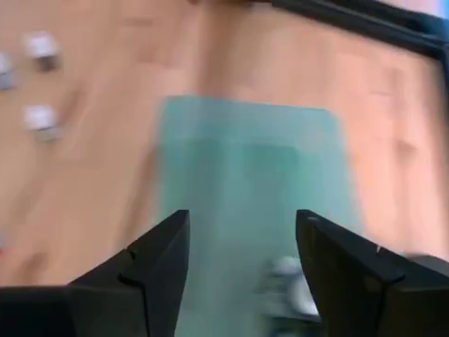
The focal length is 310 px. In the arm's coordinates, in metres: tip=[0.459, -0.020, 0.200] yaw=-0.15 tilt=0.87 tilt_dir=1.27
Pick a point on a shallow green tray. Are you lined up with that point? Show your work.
Shallow green tray: pixel (231, 197)
Spot straight below the gripper: (188, 289)
Offset right in the image: about 0.041 m
Offset up in the image: about 0.096 m
Image right, in the arm's axes = (cos(yaw), sin(yaw)) = (cos(-0.15), sin(-0.15)) = (0.989, -0.149)
Image up, in the arm's axes = (-sin(yaw), cos(yaw)) = (0.149, 0.989)
Move = offset right * image right + offset up * image up = 0.041 * (0.989, -0.149) + 0.096 * (0.149, 0.989) = (0.055, 0.089) m
New position = tip + move = (0.459, -0.020) + (0.055, 0.089) = (0.514, 0.069) m
Distance to move = sqrt(0.055^2 + 0.089^2) = 0.105 m
Lined up (within 0.02 m)? 0.105 >= 0.02, so no
